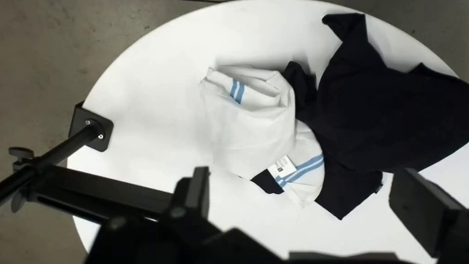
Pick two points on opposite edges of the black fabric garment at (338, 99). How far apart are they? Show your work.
Real size ≈ 27.8 cm
Opposite edges: (290, 63), (426, 166)
Apparent size = √((426 - 290)² + (166 - 63)²) = 171 px
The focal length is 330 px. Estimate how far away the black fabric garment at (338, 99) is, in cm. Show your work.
Distance = focal length · real size / apparent size = 330 · 27.8 / 171 = 53.6 cm
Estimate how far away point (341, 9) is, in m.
0.555
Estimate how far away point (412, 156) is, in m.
0.526
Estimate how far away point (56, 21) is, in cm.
144.4
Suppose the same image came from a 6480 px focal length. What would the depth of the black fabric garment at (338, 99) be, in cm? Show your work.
Distance = focal length · real size / apparent size = 6480 · 27.8 / 171 = 1053.5 cm
